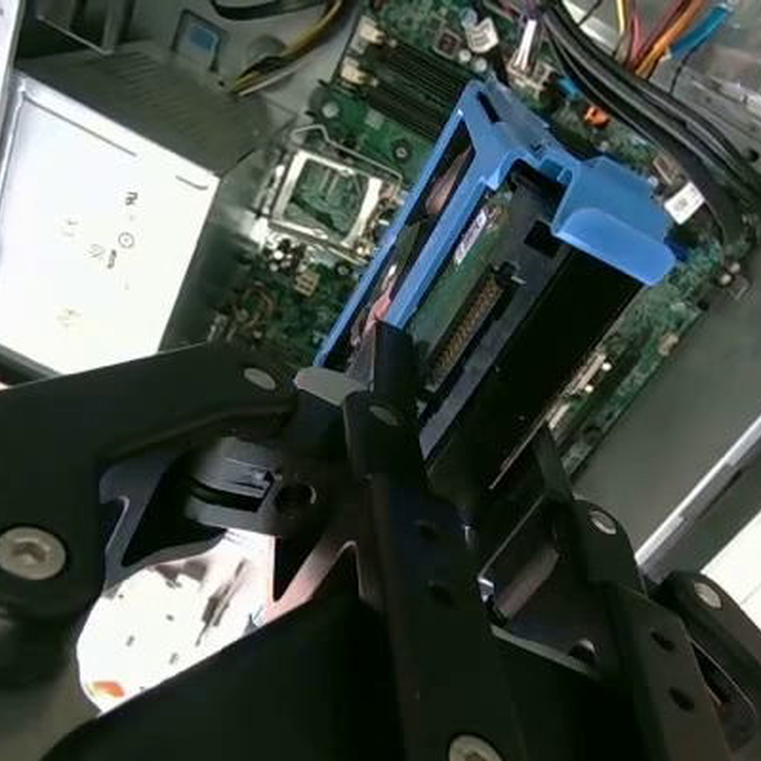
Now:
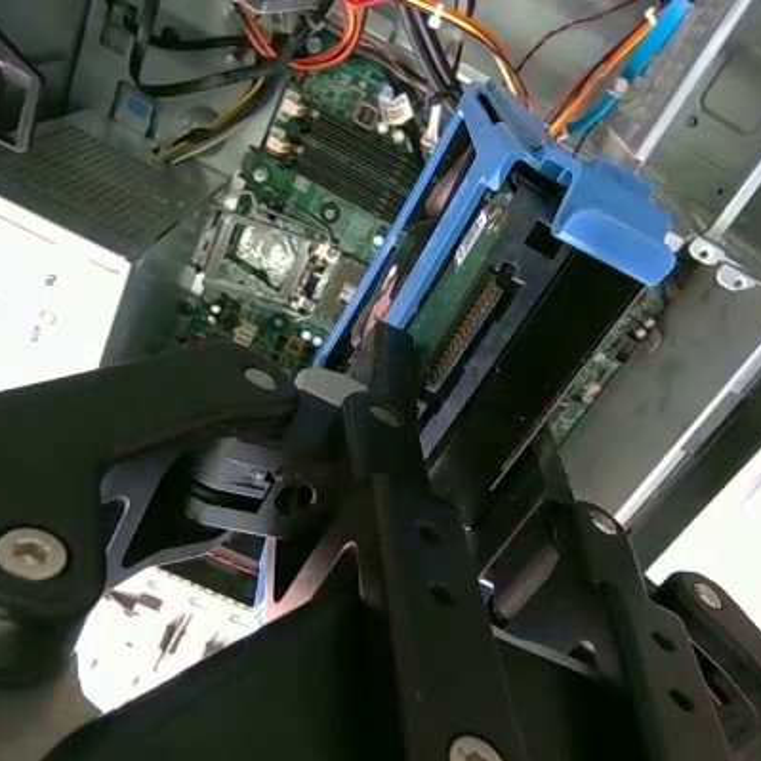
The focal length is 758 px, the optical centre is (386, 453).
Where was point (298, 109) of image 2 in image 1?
[377, 35]
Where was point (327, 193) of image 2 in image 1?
[400, 130]
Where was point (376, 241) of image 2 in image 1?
hidden
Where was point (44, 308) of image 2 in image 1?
[123, 229]
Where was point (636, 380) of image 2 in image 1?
[718, 329]
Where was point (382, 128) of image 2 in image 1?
[464, 57]
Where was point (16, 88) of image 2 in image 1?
out of view
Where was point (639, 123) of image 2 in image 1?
out of view
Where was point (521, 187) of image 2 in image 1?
on the gripper
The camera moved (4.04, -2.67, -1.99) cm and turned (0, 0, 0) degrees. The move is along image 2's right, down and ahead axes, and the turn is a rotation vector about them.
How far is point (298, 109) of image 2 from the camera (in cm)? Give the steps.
Match in image 1: (377, 35)
Lens distortion: small
With the camera's turn undone = (377, 35) rotated by (0, 0, 0) degrees = (377, 35)
Shift in x = 377 - 298 = 79 px
Pixels from centre = 377 - 386 = -9 px
Depth = (focal length * move right - pixels from centre * move ahead) / shift = (758 * 4.04 - (-9) * (-1.99)) / 79 = (3062.32 - 17.91) / 79 = 3044.41 / 79 = 38.5 cm
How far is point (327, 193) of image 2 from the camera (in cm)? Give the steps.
Match in image 1: (400, 130)
Lens distortion: small
With the camera's turn undone = (400, 130) rotated by (0, 0, 0) degrees = (400, 130)
Shift in x = 400 - 327 = 73 px
Pixels from centre = 400 - 386 = 14 px
Depth = (focal length * move right - pixels from centre * move ahead) / shift = (758 * 4.04 - 14 * (-1.99)) / 73 = (3062.32 - (-27.86)) / 73 = 3090.18 / 73 = 42.3 cm
